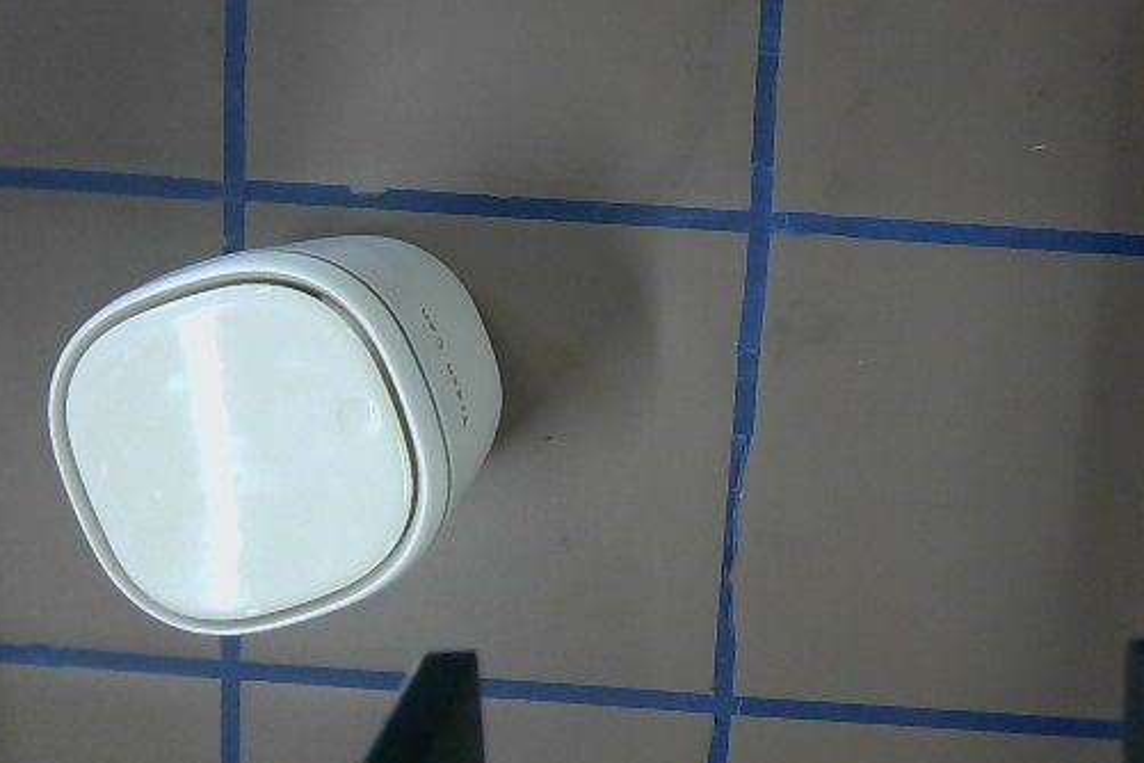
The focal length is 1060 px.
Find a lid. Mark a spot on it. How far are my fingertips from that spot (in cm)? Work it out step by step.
Where the fingertips would meet: at (797, 675), depth ≈ 16.0 cm
Lid: at (234, 423), depth ≈ 36.2 cm
Ahead = object depth - fingertip depth = 36.2 - 16.0 = 20.2 cm
Right of the fingertips ≈ -18.0 cm
Down from the fingertips ≈ -1.0 cm
Distance = sqrt(ahead^2 + right^2 + down^2) = sqrt(20.2^2 + (-18.0)^2 + (-1.0)^2) = 27.1 cm
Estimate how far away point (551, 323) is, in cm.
49.1
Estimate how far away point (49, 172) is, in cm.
48.6
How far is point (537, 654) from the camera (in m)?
0.51
